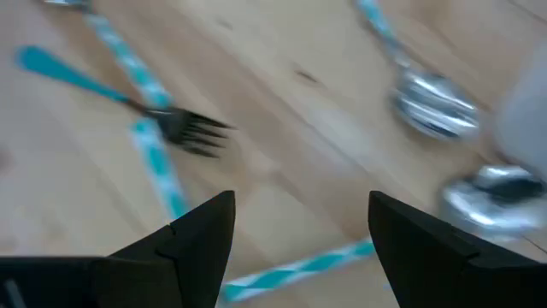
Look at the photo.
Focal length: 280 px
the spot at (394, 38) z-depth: 18.1 cm.
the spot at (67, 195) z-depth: 19.1 cm.
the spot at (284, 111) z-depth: 18.1 cm.
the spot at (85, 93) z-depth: 20.7 cm.
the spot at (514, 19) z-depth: 17.2 cm.
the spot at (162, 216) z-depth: 17.8 cm.
